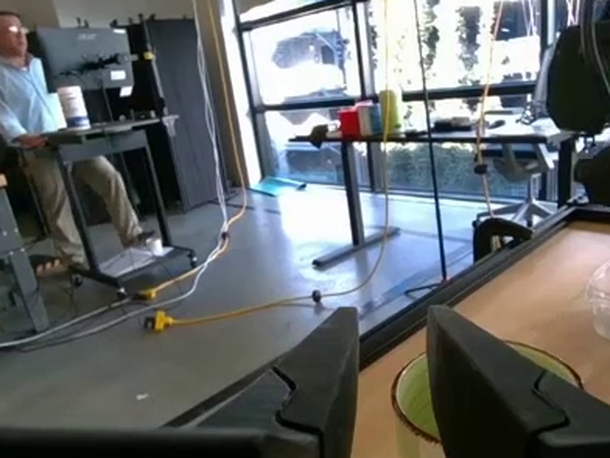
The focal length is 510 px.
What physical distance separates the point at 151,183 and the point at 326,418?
11.848ft

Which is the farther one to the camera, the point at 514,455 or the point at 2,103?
the point at 2,103

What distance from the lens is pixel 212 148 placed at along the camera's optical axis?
482.5 centimetres

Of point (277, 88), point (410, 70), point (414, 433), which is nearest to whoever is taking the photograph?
point (414, 433)

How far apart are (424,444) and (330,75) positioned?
4.566 meters

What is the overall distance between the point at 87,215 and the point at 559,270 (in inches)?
130.82

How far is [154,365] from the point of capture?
2283mm

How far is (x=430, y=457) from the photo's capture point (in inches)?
8.56

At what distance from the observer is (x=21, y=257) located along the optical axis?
110.18 inches

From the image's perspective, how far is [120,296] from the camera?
3.145 meters

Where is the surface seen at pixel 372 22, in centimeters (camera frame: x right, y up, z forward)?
(55.0, 165.8, 405.6)

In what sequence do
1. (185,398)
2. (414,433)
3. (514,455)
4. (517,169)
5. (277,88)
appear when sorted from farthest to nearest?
1. (277,88)
2. (517,169)
3. (185,398)
4. (414,433)
5. (514,455)

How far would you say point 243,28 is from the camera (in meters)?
5.141

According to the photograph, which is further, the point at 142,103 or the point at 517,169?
the point at 142,103

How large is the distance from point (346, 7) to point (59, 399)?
3.569 metres

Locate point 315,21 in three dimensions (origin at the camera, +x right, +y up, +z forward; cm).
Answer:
(9.7, 183.2, 449.5)

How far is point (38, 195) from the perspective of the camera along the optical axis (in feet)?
10.568

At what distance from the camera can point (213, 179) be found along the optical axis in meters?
4.877

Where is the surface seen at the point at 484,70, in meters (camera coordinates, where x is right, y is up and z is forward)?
(1.252, 1.099, 3.430)

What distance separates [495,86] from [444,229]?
1068 mm

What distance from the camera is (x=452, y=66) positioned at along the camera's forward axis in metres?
3.594

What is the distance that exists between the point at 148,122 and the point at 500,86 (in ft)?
7.564

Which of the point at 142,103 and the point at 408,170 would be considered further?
the point at 408,170
